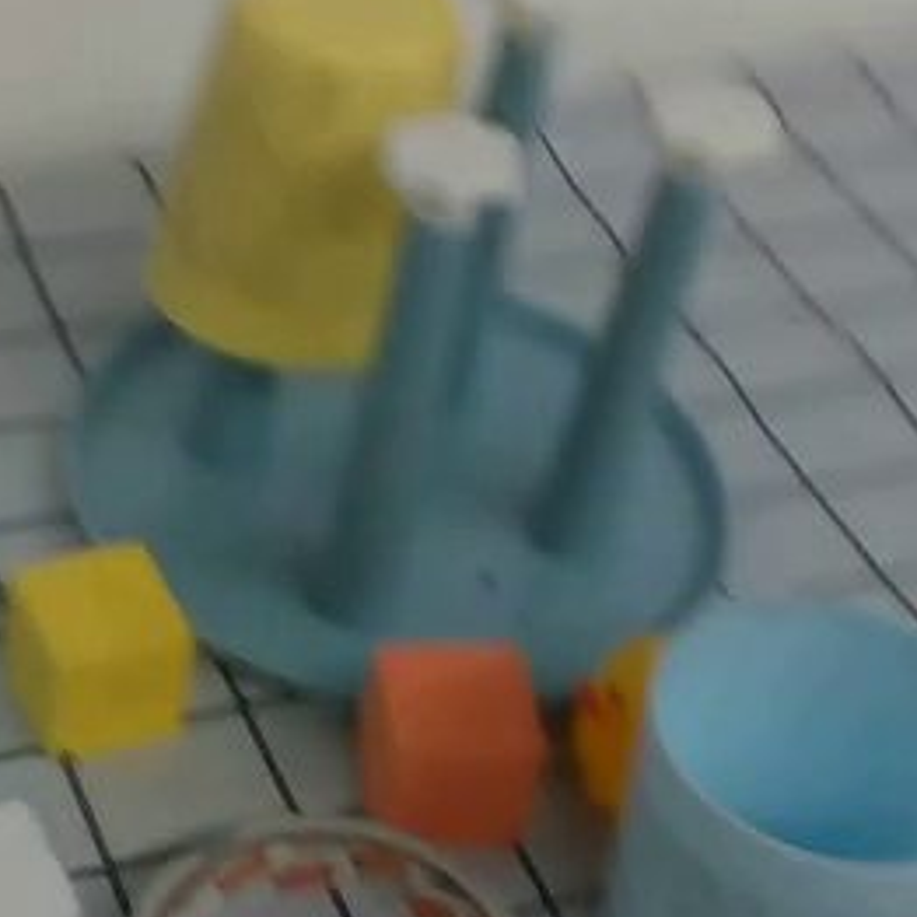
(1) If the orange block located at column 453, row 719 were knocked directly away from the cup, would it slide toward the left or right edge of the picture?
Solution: left
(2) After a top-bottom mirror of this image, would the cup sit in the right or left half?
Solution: right
